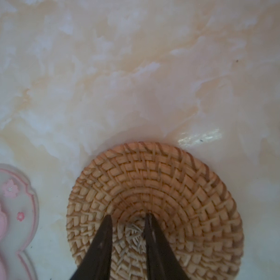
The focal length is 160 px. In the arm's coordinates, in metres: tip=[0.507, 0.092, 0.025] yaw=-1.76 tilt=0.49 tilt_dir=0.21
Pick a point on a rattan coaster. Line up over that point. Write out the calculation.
Rattan coaster: at (154, 193)
Going straight down, the gripper lands at: (128, 223)
Error right in the image: about 0.016 m
Error up in the image: about 0.019 m
Image right, in the arm's axes = (cos(yaw), sin(yaw)) = (cos(-1.76), sin(-1.76)) = (-0.188, -0.982)
Image up, in the arm's axes = (-sin(yaw), cos(yaw)) = (0.982, -0.188)
Move = error right * image right + error up * image up = 0.016 * (-0.188, -0.982) + 0.019 * (0.982, -0.188) = (0.016, -0.019) m
New position = tip + move = (0.507, 0.092) + (0.016, -0.019) = (0.523, 0.073) m
Length of the move = sqrt(0.016^2 + (-0.019)^2) = 0.025 m
Lined up before moving (within 0.02 m)? 0.025 >= 0.02, so no
